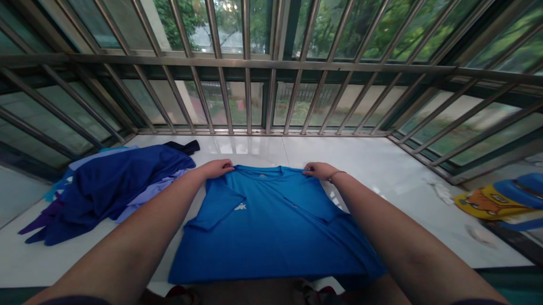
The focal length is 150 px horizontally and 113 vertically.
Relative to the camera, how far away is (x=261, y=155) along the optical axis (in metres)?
1.002

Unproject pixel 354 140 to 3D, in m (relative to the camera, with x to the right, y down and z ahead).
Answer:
(0.476, -0.095, 0.877)

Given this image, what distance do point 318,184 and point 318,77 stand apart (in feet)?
1.873

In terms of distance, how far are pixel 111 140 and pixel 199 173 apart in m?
0.617

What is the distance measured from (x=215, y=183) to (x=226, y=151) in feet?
1.464

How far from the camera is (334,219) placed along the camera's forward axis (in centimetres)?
46.2

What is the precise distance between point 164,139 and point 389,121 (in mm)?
1235

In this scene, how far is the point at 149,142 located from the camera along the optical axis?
0.698 meters

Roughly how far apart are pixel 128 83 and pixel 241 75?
1.297 metres

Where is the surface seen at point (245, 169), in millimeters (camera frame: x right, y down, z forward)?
(-104, 91, 583)

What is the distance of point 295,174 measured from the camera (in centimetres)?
59.5

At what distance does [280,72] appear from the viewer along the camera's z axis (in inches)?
21.77

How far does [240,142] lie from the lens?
2.860ft

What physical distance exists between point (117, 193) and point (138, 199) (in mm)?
66

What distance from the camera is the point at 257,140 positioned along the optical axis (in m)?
0.898

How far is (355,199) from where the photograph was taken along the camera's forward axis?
372 millimetres

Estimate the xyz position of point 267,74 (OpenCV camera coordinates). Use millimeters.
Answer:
(-19, -420, 575)

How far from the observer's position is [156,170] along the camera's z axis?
0.480 meters
